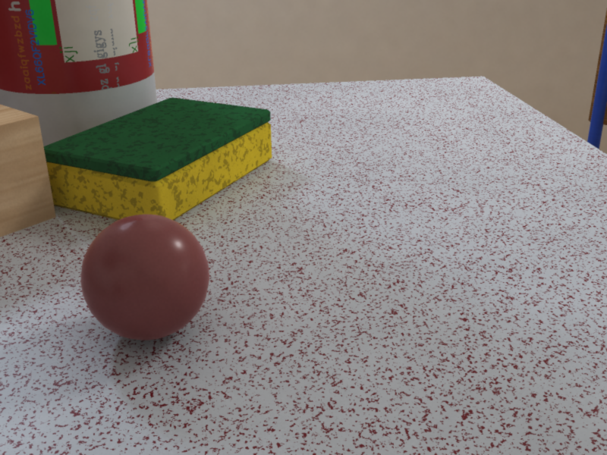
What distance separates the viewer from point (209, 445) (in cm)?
18.2

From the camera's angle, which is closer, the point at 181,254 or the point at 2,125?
the point at 181,254

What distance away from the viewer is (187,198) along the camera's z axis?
314mm

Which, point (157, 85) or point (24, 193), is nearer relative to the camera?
point (24, 193)

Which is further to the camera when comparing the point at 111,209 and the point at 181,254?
the point at 111,209

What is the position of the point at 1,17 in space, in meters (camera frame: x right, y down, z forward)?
(-0.149, -0.103, 0.347)

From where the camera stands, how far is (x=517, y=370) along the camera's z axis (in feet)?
0.688

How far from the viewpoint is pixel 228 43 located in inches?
102.01

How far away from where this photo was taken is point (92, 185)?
30.9 cm

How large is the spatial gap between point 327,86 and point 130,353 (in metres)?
0.352

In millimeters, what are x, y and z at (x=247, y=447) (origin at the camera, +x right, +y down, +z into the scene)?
(-14, 57, 182)

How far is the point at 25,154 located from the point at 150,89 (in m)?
0.113

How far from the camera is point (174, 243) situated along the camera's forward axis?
0.693 feet

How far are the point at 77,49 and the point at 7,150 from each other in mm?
85

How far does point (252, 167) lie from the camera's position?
0.363 meters

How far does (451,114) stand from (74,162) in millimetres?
253

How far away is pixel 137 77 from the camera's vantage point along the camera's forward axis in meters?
0.380

